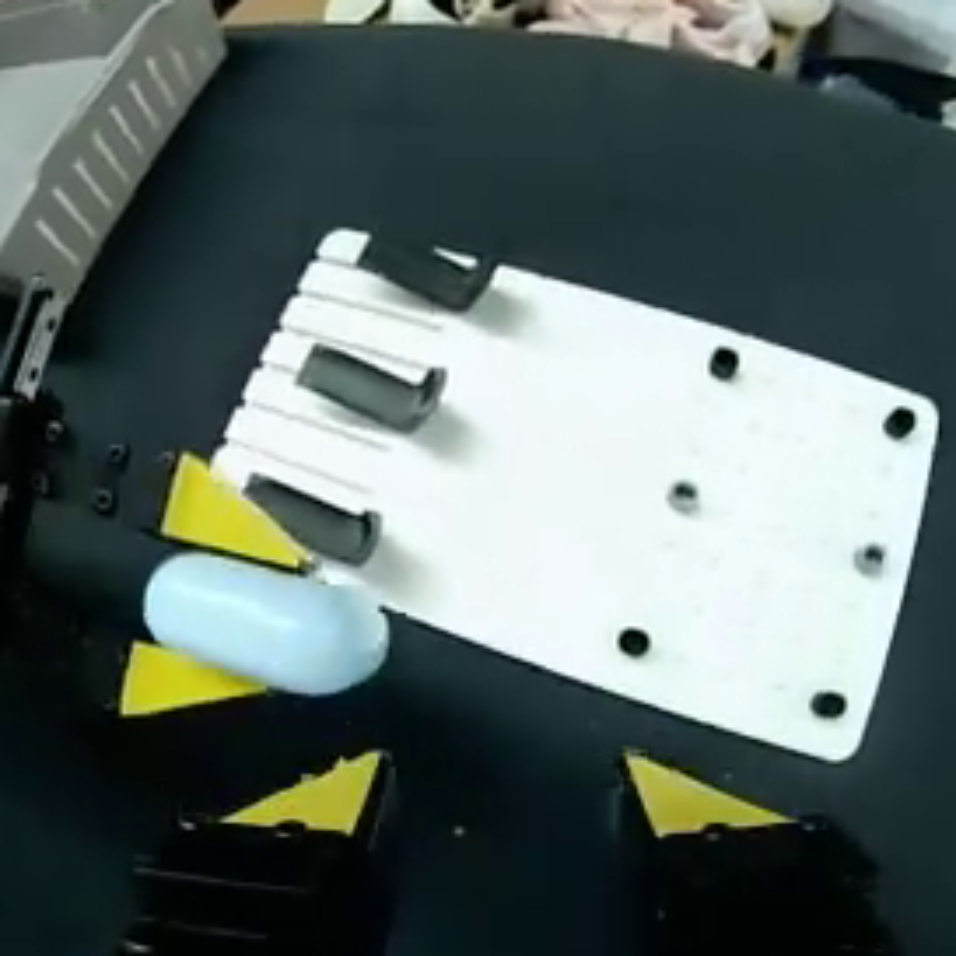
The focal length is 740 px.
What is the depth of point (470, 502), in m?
0.297
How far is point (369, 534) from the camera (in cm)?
26.7
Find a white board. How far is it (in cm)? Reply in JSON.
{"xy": [541, 541], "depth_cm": 28.9}
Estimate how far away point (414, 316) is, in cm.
32.5
